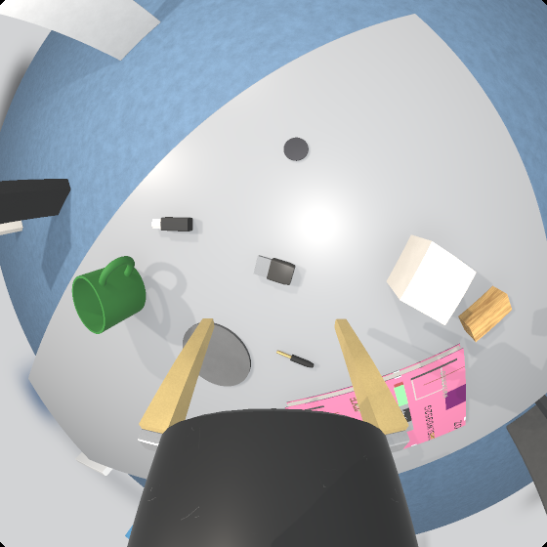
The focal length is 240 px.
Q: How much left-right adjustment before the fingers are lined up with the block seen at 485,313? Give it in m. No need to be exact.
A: Something like 0.21m right.
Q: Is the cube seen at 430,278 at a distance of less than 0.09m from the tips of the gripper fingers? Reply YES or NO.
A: NO
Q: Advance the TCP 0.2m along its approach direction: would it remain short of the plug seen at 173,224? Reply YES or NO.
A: NO
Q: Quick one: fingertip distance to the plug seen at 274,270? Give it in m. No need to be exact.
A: roughly 0.09m
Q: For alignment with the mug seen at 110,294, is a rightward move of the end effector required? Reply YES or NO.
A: NO
